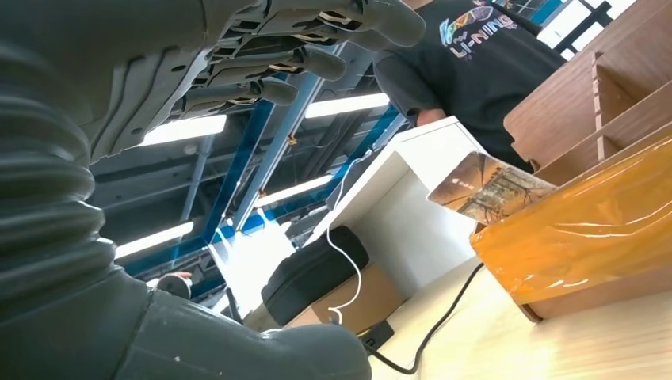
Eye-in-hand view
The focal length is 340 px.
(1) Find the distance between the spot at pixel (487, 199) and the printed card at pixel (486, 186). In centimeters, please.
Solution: 1.1 cm
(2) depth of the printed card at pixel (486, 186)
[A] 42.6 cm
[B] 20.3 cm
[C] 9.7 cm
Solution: B
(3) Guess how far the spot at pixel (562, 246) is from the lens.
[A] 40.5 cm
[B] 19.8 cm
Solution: B
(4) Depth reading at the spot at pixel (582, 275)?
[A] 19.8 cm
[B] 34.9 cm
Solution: A
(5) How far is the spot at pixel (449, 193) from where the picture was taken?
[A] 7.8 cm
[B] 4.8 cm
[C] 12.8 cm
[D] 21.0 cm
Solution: D
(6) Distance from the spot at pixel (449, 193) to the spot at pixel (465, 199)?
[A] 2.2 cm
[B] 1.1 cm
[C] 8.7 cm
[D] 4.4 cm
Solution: B
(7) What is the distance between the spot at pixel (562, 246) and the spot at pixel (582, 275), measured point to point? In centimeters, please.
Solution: 2.1 cm
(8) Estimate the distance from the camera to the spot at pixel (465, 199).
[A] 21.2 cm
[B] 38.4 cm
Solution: A
